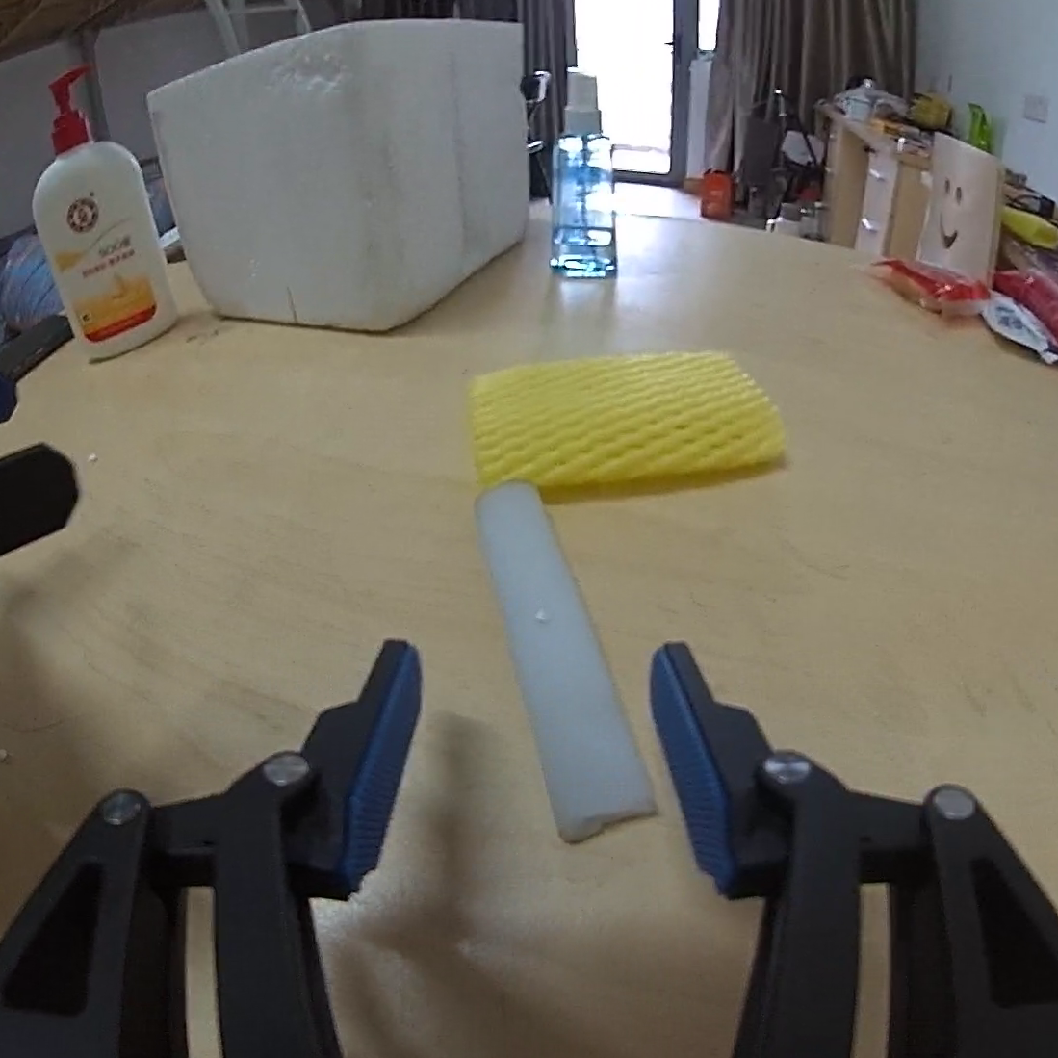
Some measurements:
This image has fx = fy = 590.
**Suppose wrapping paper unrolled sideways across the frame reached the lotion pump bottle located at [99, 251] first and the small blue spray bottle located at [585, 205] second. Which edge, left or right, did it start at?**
left

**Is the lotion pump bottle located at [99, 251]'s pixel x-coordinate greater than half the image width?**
no

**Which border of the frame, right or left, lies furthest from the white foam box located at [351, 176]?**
right

